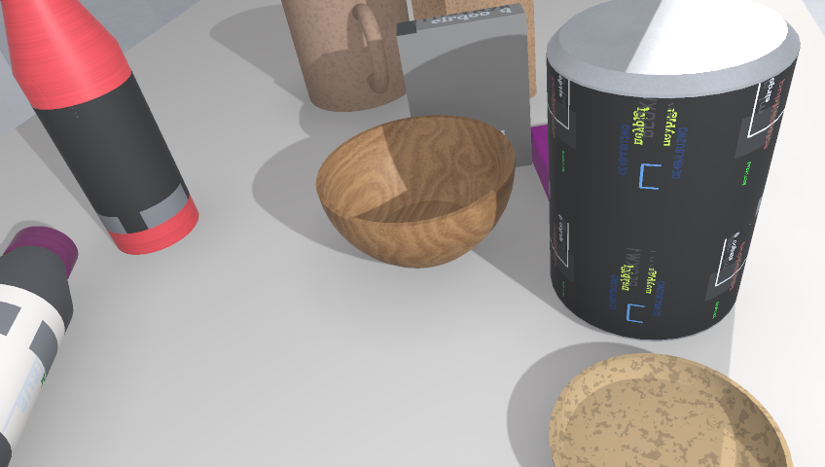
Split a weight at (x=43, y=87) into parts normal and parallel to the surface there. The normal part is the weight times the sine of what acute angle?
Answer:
Around 0 degrees
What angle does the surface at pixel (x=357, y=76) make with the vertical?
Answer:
Around 0 degrees
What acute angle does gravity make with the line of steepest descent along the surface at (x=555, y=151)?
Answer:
Around 0 degrees
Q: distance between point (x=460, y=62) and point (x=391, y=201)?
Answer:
Around 3.1 inches
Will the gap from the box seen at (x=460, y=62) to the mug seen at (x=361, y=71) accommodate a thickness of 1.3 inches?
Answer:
Yep
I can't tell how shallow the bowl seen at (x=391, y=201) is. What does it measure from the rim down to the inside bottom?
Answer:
Around 1.5 inches
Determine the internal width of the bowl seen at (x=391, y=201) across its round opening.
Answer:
Around 3.4 inches
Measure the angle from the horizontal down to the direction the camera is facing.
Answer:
Around 38 degrees
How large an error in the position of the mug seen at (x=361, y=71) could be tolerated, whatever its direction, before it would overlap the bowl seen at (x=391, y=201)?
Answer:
Around 3.1 inches
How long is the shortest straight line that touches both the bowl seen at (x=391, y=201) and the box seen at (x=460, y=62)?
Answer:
Around 0.3 inches
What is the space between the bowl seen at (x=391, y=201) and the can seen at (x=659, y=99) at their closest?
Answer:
Around 0.7 inches
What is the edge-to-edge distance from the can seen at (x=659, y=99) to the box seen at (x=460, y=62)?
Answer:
Around 2.6 inches
